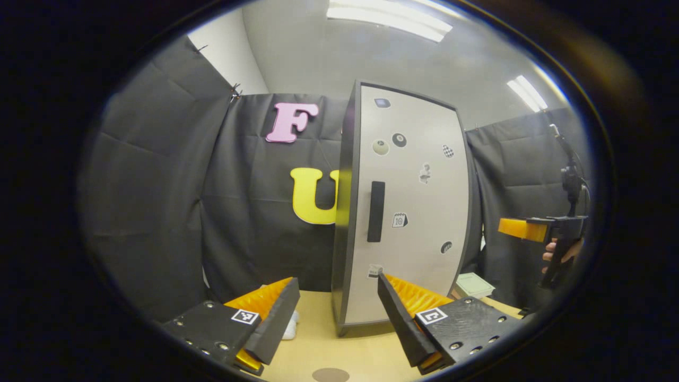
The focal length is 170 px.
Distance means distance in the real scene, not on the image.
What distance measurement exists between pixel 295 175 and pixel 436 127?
708mm

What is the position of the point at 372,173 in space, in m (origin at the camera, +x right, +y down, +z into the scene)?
(0.086, -0.059, 0.419)

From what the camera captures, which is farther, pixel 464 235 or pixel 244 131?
pixel 244 131

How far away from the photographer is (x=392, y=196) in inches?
16.53

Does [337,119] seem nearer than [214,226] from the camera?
No

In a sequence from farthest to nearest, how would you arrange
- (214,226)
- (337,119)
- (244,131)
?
(337,119), (244,131), (214,226)

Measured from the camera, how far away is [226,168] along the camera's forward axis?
2.596 ft

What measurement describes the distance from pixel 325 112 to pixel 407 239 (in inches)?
38.62

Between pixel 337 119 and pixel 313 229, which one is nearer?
pixel 313 229

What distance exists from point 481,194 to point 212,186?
5.340 ft

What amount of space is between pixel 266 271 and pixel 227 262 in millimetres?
237

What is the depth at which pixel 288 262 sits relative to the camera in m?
0.804

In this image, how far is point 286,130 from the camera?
3.033ft

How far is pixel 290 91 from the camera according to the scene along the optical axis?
2.223 m

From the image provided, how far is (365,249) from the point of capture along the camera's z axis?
1.321 feet

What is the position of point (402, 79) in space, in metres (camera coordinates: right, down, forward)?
(0.878, -1.774, 1.682)

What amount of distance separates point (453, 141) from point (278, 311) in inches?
25.24

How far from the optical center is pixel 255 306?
0.082m

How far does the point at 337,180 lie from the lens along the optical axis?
2.968ft

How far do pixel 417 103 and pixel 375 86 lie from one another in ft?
0.531

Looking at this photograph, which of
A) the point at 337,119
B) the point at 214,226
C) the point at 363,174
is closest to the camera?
the point at 363,174

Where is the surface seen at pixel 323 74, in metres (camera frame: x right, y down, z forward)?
(-0.218, -1.944, 1.854)

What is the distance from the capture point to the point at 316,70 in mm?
1783
